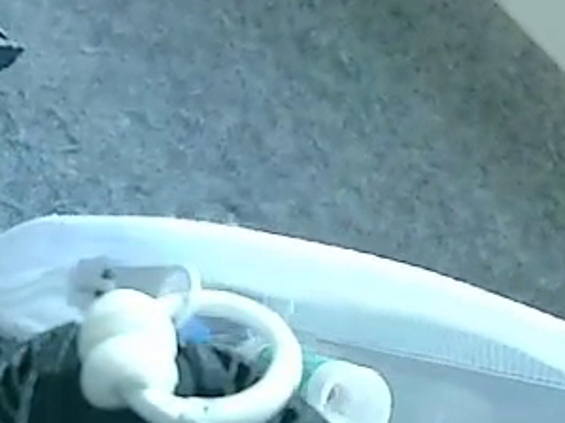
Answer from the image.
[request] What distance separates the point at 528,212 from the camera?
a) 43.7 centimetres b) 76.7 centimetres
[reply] a
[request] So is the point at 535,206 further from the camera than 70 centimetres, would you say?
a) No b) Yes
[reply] a
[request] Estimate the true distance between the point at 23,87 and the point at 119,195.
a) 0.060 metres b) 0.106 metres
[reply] a
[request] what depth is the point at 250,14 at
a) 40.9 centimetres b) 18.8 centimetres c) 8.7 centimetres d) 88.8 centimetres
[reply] a
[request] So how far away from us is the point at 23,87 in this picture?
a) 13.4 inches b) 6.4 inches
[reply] a
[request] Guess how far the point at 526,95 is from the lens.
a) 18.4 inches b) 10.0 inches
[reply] a
